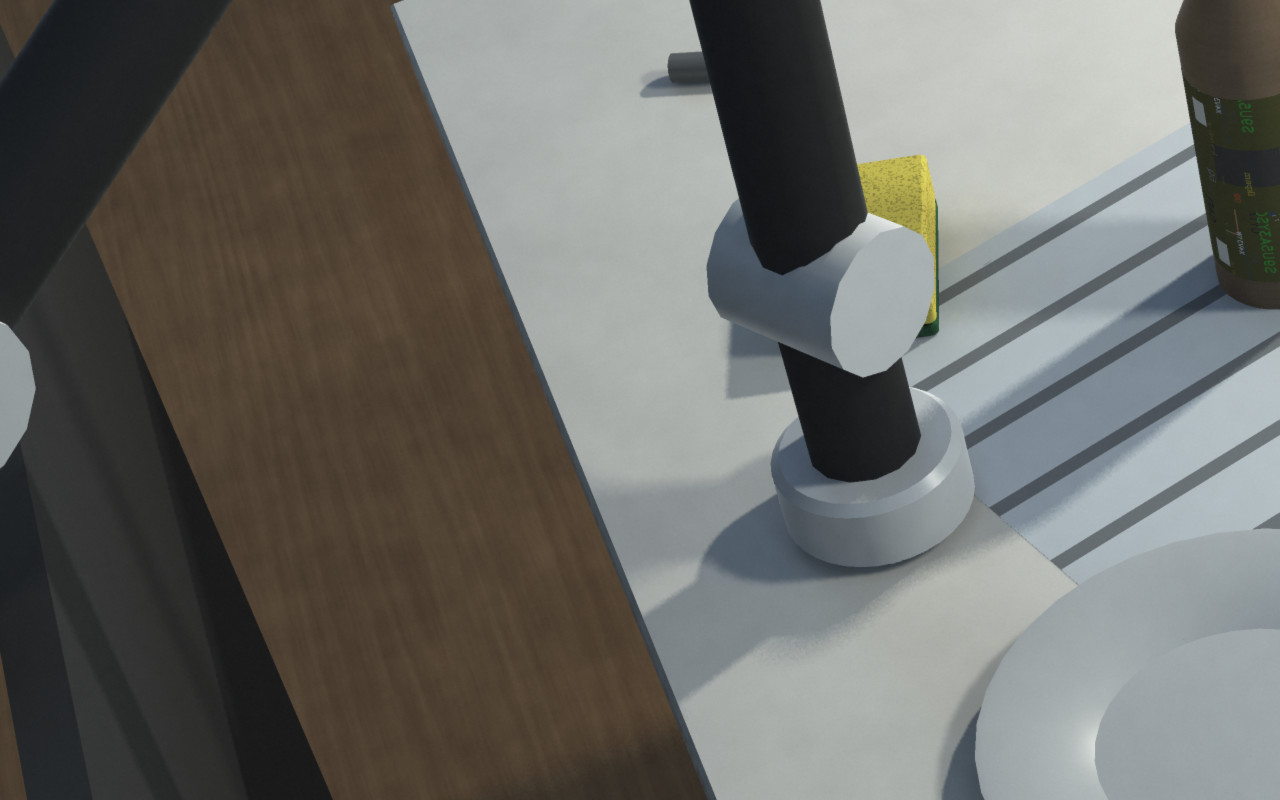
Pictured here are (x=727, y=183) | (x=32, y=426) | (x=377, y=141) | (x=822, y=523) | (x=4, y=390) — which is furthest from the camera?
(x=377, y=141)

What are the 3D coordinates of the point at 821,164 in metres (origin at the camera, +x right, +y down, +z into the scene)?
(0.067, -0.087, 1.321)

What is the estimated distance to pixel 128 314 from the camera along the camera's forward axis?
288.5cm

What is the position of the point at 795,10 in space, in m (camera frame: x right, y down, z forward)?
(0.056, -0.140, 1.281)

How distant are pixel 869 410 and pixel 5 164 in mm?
416

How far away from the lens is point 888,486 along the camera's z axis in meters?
1.411

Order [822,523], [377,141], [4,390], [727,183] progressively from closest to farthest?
[4,390] < [822,523] < [727,183] < [377,141]

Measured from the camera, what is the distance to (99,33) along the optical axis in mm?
1103

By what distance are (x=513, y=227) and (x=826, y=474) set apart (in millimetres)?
293

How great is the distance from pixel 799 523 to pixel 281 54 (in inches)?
69.66

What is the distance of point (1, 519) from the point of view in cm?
121.4

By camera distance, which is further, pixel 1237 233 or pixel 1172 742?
pixel 1237 233

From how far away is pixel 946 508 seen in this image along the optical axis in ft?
4.658

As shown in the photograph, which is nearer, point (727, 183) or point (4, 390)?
point (4, 390)

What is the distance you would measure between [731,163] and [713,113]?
354 millimetres

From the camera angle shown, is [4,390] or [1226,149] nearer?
[4,390]

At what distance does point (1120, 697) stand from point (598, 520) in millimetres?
258

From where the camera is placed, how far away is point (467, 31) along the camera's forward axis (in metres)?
1.791

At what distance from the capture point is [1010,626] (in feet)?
4.550

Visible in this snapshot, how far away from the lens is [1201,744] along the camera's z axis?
1.312 meters

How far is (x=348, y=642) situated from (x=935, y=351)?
1.077 metres

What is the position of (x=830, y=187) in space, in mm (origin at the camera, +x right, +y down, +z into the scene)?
(71, -79, 1329)

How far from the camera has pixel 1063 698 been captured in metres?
1.337
